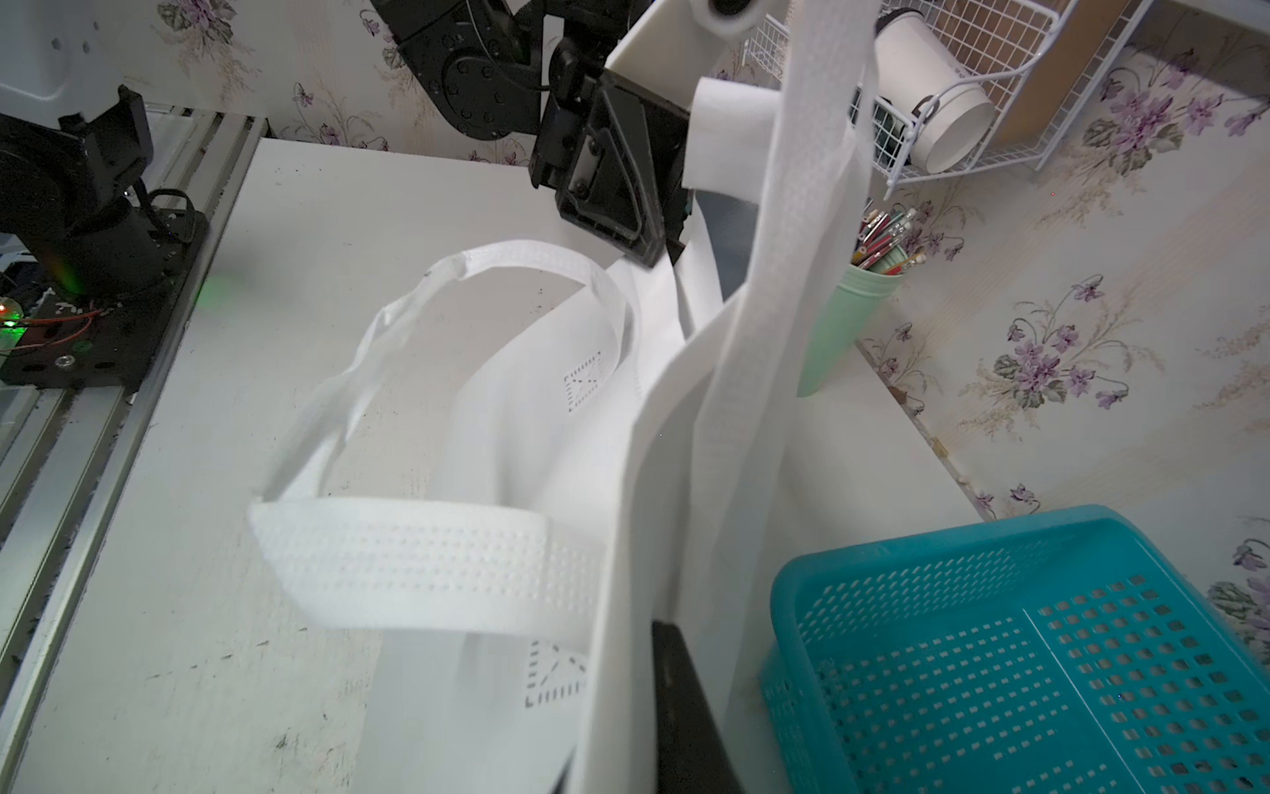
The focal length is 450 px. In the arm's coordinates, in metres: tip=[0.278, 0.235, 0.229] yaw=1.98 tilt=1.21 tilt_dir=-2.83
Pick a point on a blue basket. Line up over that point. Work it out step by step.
Blue basket: at (1012, 657)
Where the gripper would land: (541, 759)
Gap right in the image ≈ 0.381 m
Gap up in the image ≈ 0.077 m
Image right, in the arm's axes = (cos(yaw), sin(yaw)) = (cos(1.98), sin(1.98)) = (-0.398, 0.917)
Image up, in the arm's axes = (-sin(yaw), cos(yaw)) = (-0.917, -0.398)
Move = gap right × image right + gap up × image up = 0.381 × (-0.398, 0.917) + 0.077 × (-0.917, -0.398) = (-0.222, 0.319) m
New position = tip + move = (0.278, 0.235) + (-0.222, 0.319) = (0.056, 0.554) m
Distance to move = √((-0.222)² + 0.319²) = 0.389 m
Lined up to begin with (within 0.02 m)? 0.389 ≥ 0.02, so no
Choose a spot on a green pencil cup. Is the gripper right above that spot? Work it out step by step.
Green pencil cup: at (866, 288)
Where the gripper would land: (541, 759)
Gap right in the image ≈ 0.225 m
Gap up in the image ≈ 0.310 m
Image right, in the arm's axes = (cos(yaw), sin(yaw)) = (cos(1.98), sin(1.98)) = (-0.398, 0.917)
Image up, in the arm's axes = (-sin(yaw), cos(yaw)) = (-0.917, -0.398)
Move = gap right × image right + gap up × image up = 0.225 × (-0.398, 0.917) + 0.310 × (-0.917, -0.398) = (-0.374, 0.083) m
New position = tip + move = (0.278, 0.235) + (-0.374, 0.083) = (-0.096, 0.318) m
Distance to move = √((-0.374)² + 0.083²) = 0.383 m
Lined up (within 0.02 m)? 0.383 ≥ 0.02, so no
